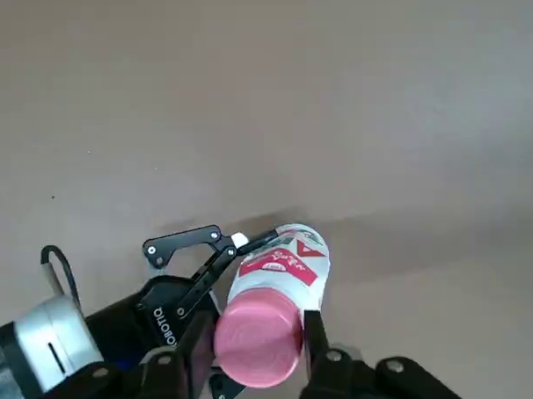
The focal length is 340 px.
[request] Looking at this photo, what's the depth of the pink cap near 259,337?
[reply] Close to 0.141 metres.
